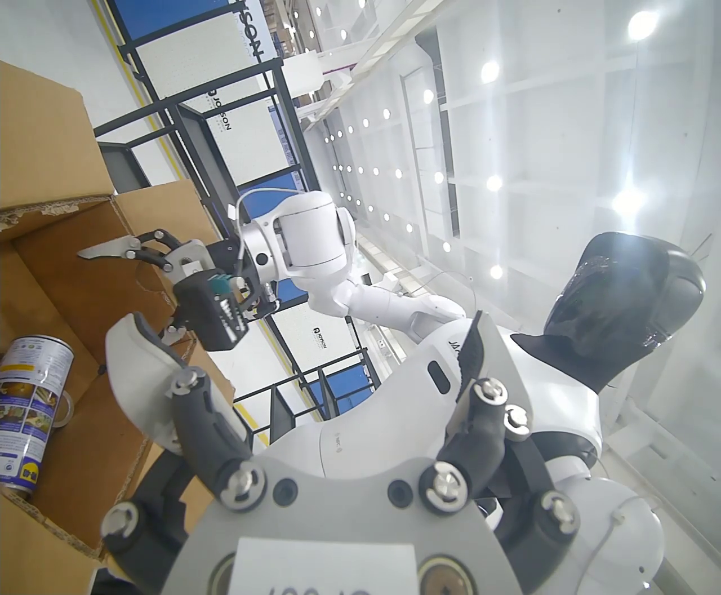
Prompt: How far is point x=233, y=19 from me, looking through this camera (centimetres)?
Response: The range from the camera to point x=233, y=19 is 218.9 cm.

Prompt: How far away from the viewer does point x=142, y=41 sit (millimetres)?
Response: Seen from the camera, point x=142, y=41 lies at a depth of 2113 mm.

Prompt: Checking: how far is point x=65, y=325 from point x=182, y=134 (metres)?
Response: The direct distance between point x=65, y=325 and point x=182, y=134 works out to 0.692 m.

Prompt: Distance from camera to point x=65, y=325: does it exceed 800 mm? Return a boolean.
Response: False

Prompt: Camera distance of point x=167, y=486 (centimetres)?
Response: Point x=167, y=486 appears at a camera distance of 7.8 cm.

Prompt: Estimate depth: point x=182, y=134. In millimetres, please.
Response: Measured from the camera, point x=182, y=134 is 785 mm away.

